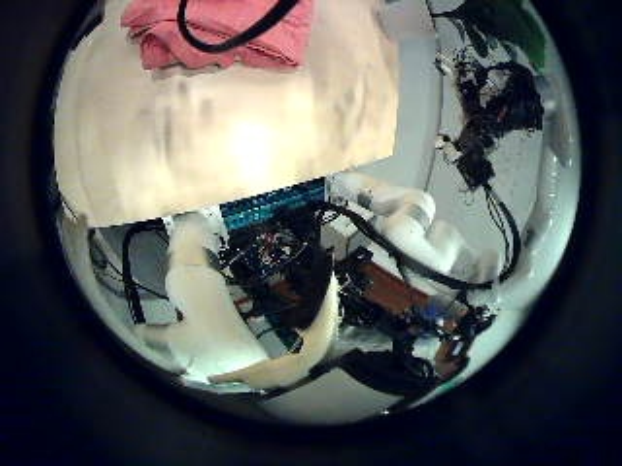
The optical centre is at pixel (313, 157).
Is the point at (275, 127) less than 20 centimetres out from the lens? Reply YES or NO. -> NO.
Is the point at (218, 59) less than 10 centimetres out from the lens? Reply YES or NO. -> NO.
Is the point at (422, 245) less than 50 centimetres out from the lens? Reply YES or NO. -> YES.
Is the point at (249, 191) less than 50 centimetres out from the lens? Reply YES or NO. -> YES.
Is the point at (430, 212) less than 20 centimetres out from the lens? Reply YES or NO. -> NO.
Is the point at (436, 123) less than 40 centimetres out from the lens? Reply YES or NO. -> NO.
